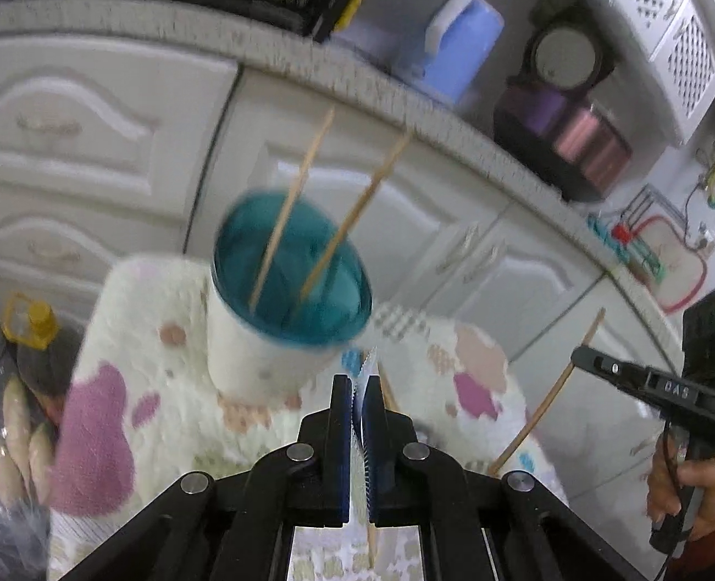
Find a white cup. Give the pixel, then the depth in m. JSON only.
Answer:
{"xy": [270, 353], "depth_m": 0.201}

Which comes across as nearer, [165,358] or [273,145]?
[165,358]

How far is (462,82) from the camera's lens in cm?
55.6

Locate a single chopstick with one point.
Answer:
[549,397]

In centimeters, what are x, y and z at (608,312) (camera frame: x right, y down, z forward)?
(63.0, 4.7, 68.1)

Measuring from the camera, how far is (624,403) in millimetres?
588

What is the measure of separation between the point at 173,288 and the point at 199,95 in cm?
20.7

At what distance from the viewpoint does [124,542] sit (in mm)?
42

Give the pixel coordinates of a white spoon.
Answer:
(358, 425)

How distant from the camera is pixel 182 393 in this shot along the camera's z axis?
0.794 ft

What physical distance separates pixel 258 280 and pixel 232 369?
71 millimetres

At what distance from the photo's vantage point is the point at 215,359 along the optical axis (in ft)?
0.779

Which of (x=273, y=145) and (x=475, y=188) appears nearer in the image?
(x=273, y=145)

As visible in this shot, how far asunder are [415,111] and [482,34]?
0.351m

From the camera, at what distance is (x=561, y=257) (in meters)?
0.625

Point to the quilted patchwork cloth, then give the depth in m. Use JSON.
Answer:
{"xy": [137, 386], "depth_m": 0.223}

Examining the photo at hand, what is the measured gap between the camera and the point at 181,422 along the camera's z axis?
0.739ft

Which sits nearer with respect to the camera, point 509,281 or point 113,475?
point 113,475

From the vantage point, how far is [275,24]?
356mm

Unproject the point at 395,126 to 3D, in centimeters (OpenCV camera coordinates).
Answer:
(4.7, -20.1, 38.0)

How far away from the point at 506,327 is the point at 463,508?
803 millimetres
